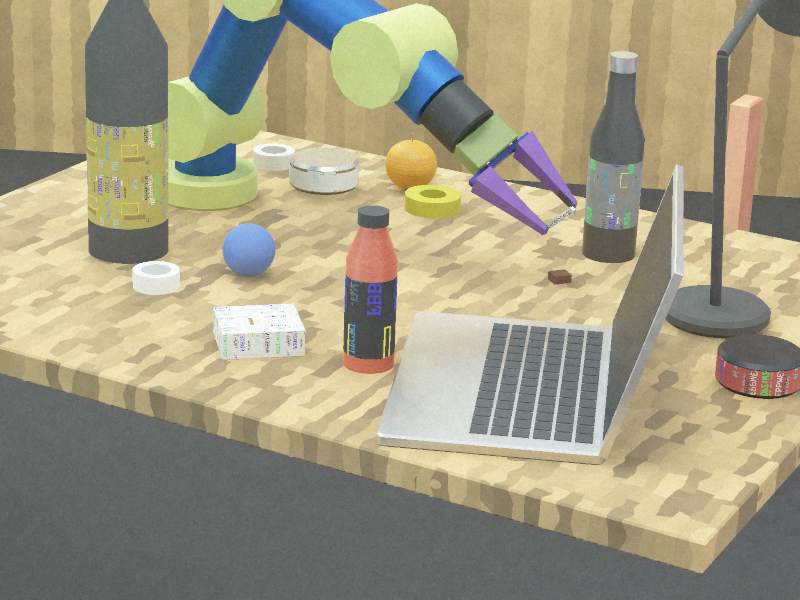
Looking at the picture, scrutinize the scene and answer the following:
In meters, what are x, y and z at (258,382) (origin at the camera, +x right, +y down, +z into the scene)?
(-0.135, 0.079, 2.012)

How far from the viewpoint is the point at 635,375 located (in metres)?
1.83

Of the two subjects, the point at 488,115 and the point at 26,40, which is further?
the point at 26,40

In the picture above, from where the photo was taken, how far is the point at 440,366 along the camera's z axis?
80.08 inches

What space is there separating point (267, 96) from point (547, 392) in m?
3.40

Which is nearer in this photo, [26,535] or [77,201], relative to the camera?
[77,201]

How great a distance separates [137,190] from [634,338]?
628 millimetres

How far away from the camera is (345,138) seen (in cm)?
532.0

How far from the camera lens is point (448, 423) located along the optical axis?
6.281 ft

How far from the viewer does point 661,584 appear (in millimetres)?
3423

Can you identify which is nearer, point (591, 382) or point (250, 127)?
point (591, 382)

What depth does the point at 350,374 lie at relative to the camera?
2038mm

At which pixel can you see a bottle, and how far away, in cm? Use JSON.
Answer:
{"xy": [370, 295], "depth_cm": 201.1}

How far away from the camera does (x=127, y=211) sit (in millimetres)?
2269

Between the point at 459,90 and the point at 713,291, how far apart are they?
13.34 inches

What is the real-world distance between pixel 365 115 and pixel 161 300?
3.13 meters

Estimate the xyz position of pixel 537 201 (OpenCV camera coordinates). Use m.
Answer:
(0.165, -0.118, 2.537)

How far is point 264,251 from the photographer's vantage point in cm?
224.3
